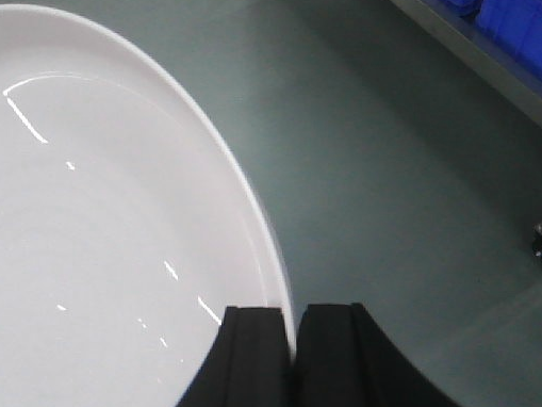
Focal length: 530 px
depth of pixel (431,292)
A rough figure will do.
I'd estimate 1.2 m.
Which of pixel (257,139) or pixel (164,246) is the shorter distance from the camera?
Pixel (164,246), by the look of it.
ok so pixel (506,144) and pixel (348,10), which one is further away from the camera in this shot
Pixel (348,10) lies farther out.
